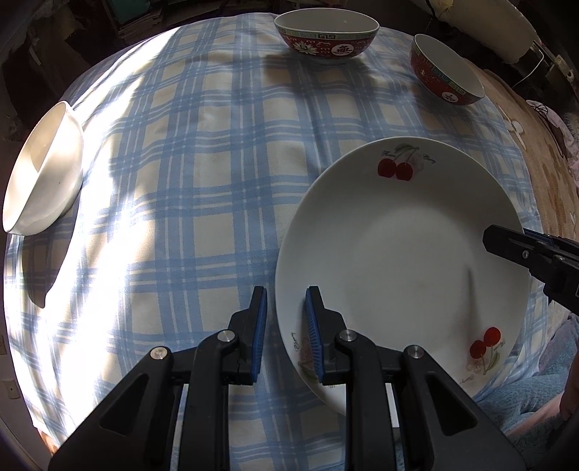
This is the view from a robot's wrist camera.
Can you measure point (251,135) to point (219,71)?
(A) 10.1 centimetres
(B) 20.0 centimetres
A
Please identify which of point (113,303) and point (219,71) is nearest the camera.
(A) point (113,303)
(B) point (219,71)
A
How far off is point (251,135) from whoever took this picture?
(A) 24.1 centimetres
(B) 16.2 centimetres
B
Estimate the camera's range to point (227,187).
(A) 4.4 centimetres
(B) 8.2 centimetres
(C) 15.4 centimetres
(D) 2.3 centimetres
C
